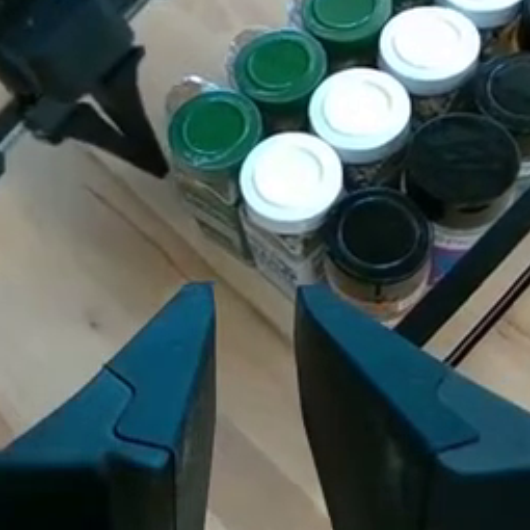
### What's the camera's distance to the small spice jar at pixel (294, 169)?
~11.6 inches

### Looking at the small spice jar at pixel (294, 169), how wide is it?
~1.4 inches

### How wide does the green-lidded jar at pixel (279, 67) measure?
~1.6 inches

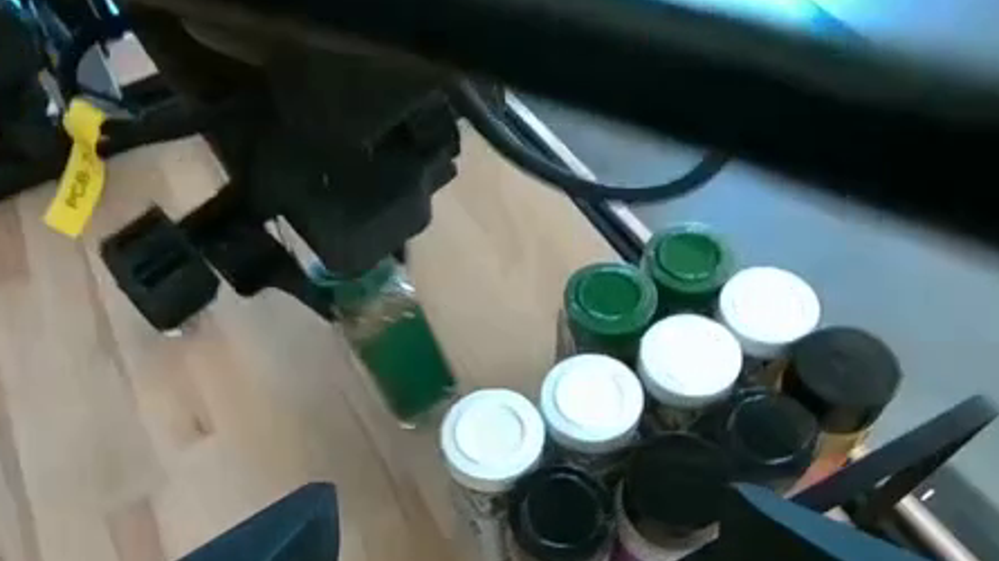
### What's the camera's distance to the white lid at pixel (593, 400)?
~12.6 inches

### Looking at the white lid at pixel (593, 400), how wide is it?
~1.7 inches

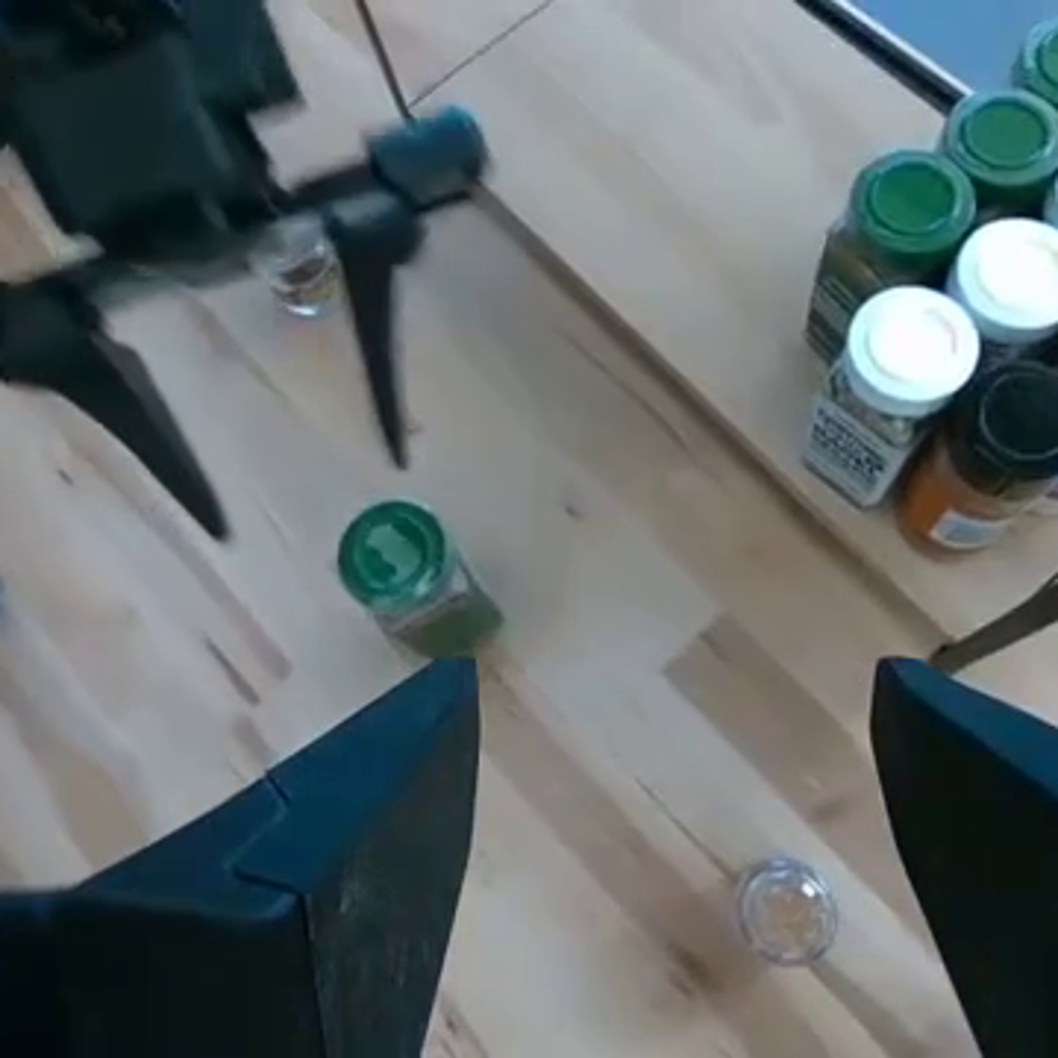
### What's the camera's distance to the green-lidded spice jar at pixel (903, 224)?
~13.6 inches

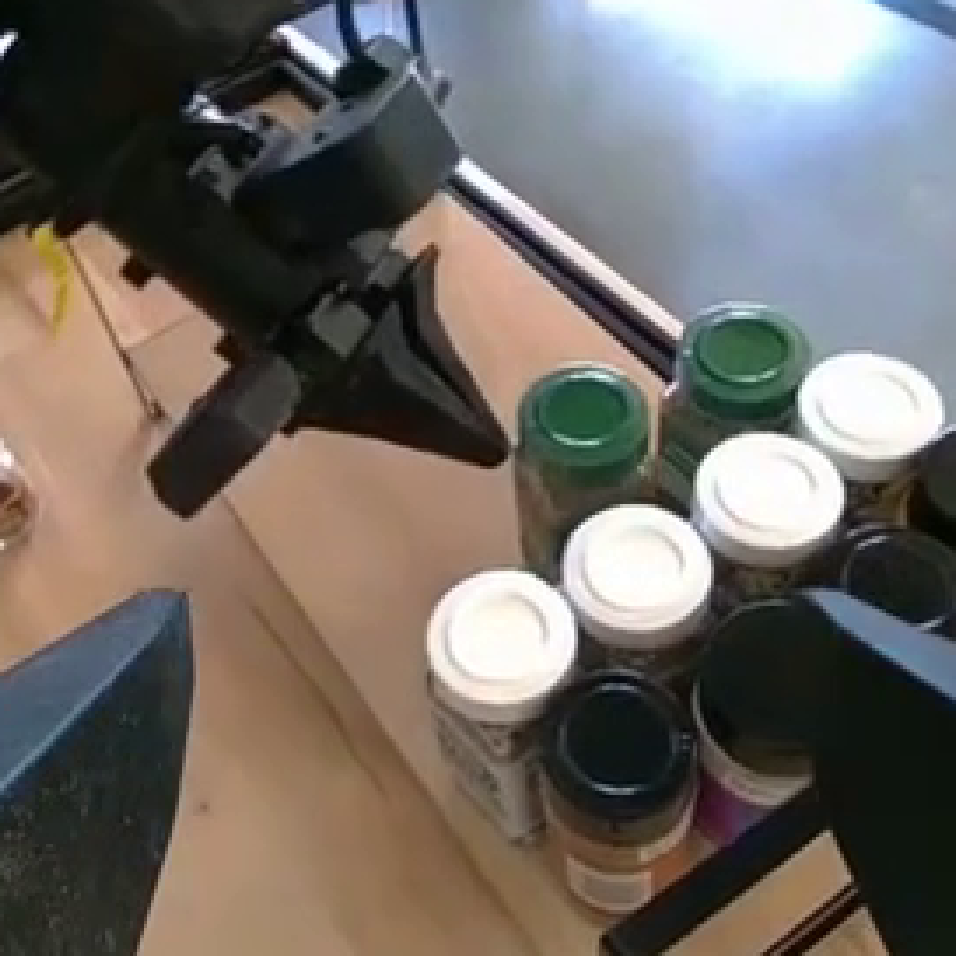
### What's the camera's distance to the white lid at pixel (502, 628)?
~13.3 inches

